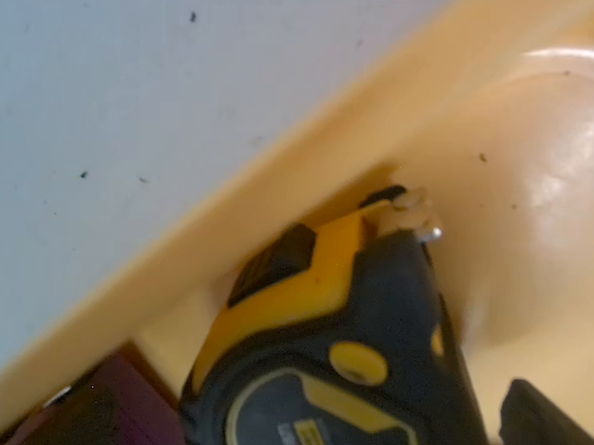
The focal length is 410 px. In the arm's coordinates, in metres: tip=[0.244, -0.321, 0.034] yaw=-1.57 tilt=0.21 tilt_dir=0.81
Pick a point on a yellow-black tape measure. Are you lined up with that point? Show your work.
Yellow-black tape measure: at (319, 441)
Going straight down, the gripper lands at: (308, 401)
Offset right in the image: about 0.004 m
Offset up in the image: about 0.004 m
Image right, in the arm's axes = (cos(yaw), sin(yaw)) = (cos(-1.57), sin(-1.57)) = (0.001, -1.000)
Image up, in the arm's axes = (-sin(yaw), cos(yaw)) = (1.000, 0.001)
Move = offset right * image right + offset up * image up = 0.004 * (0.001, -1.000) + 0.004 * (1.000, 0.001) = (0.004, -0.004) m
Goal = tip + move = (0.244, -0.321) + (0.004, -0.004) = (0.248, -0.325) m
Length of the move = sqrt(0.004^2 + (-0.004)^2) = 0.006 m
Lined up (within 0.02 m)? 0.006 < 0.02, so yes
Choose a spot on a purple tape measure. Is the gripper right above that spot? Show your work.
Purple tape measure: at (161, 441)
Going straight down, the gripper lands at: (308, 401)
Offset right in the image: about -0.044 m
Offset up in the image: about -0.029 m
Image right, in the arm's axes = (cos(yaw), sin(yaw)) = (cos(-1.57), sin(-1.57)) = (0.001, -1.000)
Image up, in the arm's axes = (-sin(yaw), cos(yaw)) = (1.000, 0.001)
Move = offset right * image right + offset up * image up = -0.044 * (0.001, -1.000) + (-0.029) * (1.000, 0.001) = (-0.029, 0.044) m
Goal = tip + move = (0.244, -0.321) + (-0.029, 0.044) = (0.215, -0.277) m
Length of the move = sqrt((-0.029)^2 + 0.044^2) = 0.053 m
Lined up (within 0.02 m)? 0.053 >= 0.02, so no
